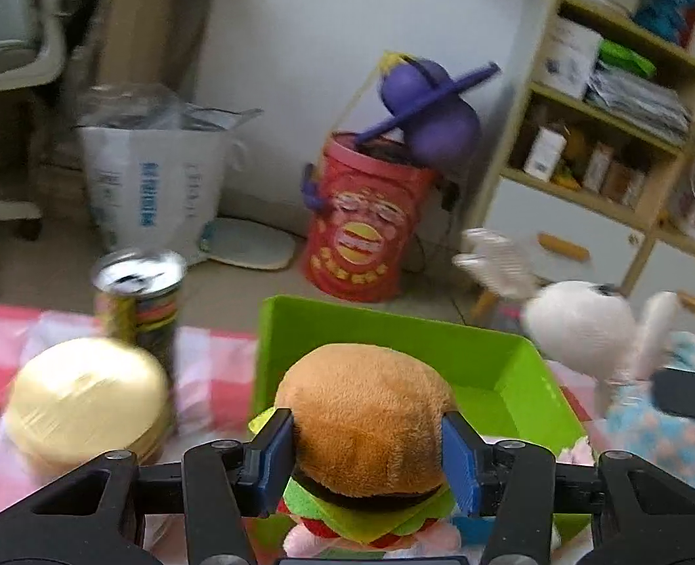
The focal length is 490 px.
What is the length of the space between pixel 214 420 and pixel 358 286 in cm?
80.7

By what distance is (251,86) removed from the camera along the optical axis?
1.22 metres

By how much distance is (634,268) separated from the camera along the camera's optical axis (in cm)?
96.9

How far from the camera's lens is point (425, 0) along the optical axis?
1.03m

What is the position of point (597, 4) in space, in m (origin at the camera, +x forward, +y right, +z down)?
(0.775, 0.487, -0.564)

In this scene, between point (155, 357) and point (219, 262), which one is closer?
point (155, 357)

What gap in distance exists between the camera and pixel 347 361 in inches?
6.03

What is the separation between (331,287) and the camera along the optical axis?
3.794 ft

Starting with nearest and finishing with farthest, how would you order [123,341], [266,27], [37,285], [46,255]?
1. [123,341]
2. [37,285]
3. [46,255]
4. [266,27]

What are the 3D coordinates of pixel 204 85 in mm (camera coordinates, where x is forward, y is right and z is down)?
(1235, -394, -541)

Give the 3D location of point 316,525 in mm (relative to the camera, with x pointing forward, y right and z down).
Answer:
(143, -11, 77)

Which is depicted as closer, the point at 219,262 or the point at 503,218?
the point at 503,218

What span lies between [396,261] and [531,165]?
0.39 m

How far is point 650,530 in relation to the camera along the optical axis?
0.06m

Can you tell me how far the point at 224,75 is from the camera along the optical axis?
1.21 m

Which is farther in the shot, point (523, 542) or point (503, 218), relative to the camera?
point (503, 218)

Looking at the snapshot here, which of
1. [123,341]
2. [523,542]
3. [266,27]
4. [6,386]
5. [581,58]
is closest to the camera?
[523,542]

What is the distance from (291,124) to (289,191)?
0.18m

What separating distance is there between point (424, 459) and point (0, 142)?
5.702 feet

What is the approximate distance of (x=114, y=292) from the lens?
252 millimetres

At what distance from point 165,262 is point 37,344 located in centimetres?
18.4

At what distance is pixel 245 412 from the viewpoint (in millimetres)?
364

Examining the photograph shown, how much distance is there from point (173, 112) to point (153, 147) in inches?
4.13
